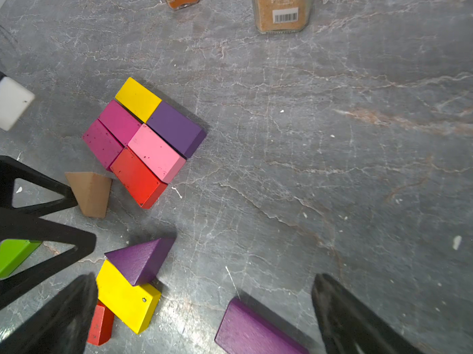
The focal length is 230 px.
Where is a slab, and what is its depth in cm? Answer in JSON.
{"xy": [176, 128], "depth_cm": 22.7}
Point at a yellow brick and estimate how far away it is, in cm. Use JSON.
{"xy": [138, 99], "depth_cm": 25.5}
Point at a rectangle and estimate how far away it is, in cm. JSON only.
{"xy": [165, 162], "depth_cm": 22.0}
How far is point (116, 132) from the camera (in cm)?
25.2
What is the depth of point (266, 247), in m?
0.183
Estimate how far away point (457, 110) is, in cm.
16.6
